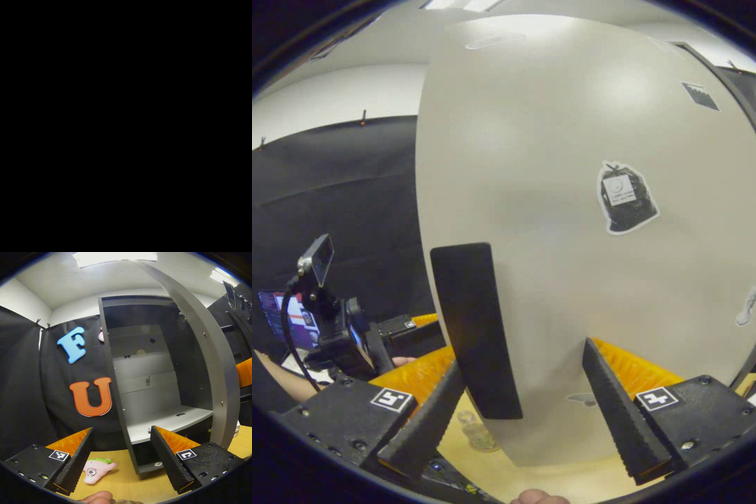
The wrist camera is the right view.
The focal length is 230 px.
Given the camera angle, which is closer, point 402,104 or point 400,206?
point 400,206

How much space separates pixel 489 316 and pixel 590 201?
0.095m

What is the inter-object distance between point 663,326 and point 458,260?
0.152 meters

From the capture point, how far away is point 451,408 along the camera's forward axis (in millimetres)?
85

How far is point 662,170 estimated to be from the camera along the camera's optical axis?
120 mm

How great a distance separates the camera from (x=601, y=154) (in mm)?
123

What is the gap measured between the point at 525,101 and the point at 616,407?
0.209 m

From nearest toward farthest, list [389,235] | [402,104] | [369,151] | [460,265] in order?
[460,265] → [389,235] → [369,151] → [402,104]

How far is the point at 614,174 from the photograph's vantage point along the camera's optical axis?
4.88 inches

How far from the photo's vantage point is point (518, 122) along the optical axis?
0.412 feet

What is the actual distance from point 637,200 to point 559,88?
0.367ft

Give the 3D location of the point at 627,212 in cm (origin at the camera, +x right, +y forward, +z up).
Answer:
(7.8, 12.5, 2.9)

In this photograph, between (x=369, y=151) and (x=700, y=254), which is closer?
(x=700, y=254)

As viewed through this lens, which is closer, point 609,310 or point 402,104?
point 609,310

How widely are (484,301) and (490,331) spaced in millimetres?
19

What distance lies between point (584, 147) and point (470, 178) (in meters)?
0.077

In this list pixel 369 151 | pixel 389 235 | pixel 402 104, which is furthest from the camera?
pixel 402 104

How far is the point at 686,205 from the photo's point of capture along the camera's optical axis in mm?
120

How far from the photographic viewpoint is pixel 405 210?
2.103ft

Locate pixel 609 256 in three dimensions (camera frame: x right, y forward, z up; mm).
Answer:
(65, 127, -3)

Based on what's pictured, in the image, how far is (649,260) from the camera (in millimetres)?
125

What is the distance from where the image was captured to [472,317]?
10.6 cm

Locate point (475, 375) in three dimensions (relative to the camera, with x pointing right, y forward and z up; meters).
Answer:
(-0.018, 0.110, -0.080)
